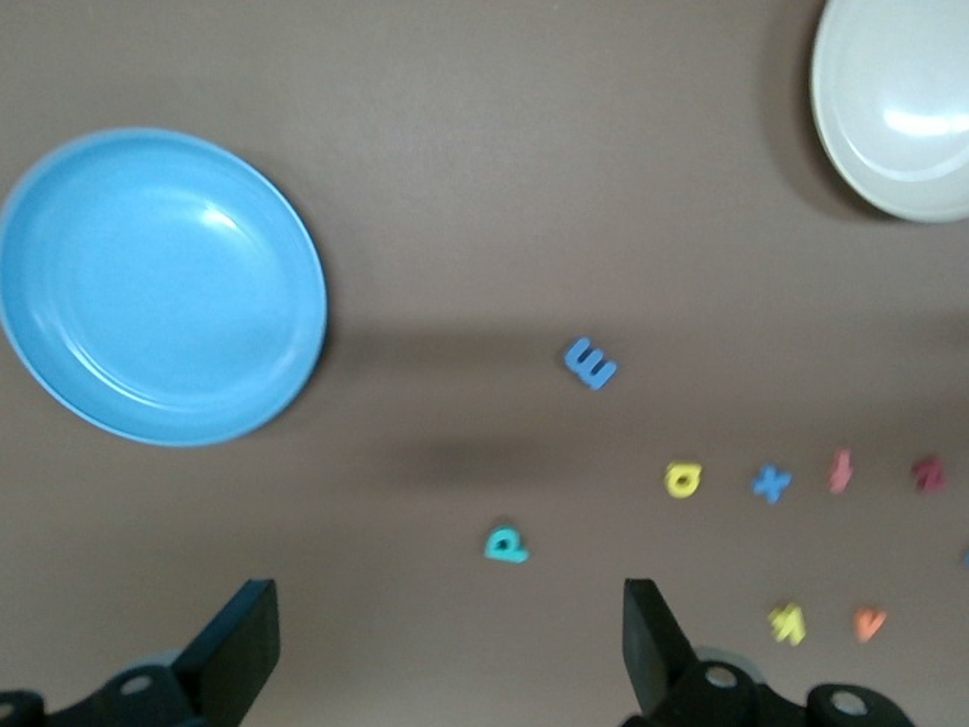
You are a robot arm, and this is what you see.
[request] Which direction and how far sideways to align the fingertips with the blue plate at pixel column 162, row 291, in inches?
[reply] left by 8.0
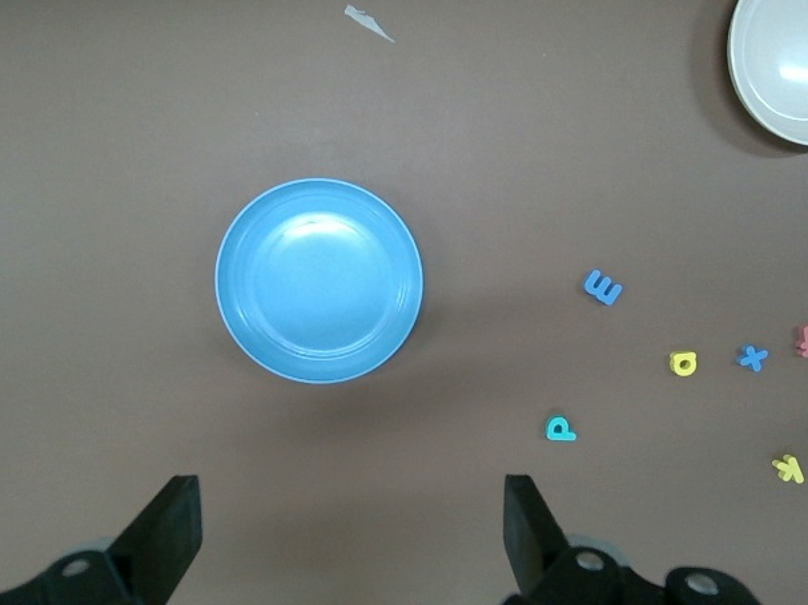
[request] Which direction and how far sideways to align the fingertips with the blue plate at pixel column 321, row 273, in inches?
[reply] left by 2.1
